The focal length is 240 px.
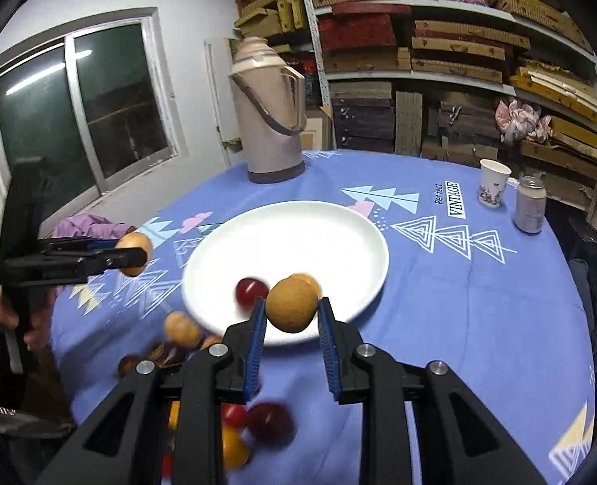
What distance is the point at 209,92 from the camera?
1335 mm

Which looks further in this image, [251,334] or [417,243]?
[417,243]

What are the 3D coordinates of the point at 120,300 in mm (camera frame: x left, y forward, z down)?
(286, 302, 93)

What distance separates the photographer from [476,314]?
0.680 ft

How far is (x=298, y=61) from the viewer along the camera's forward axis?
1494 mm

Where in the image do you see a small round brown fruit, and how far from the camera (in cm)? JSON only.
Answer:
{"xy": [292, 310], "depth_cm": 10.8}

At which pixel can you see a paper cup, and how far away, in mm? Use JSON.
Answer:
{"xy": [493, 183], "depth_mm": 345}

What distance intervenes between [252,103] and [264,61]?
110 millimetres

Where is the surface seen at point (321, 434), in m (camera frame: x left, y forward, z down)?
(-0.020, 0.148, 0.154)

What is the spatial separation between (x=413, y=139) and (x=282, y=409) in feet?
4.851

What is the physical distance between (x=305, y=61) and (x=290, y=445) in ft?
6.462

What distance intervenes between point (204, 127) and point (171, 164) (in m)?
0.345

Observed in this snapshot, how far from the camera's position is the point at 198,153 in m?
1.438

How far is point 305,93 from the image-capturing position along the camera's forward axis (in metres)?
0.498

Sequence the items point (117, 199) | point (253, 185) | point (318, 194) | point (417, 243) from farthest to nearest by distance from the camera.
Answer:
point (117, 199) → point (253, 185) → point (318, 194) → point (417, 243)

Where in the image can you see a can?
(531, 205)

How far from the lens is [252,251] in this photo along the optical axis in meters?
0.356

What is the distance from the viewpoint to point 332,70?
117.3 centimetres

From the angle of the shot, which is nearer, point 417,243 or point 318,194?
point 417,243

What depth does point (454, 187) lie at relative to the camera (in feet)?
1.487
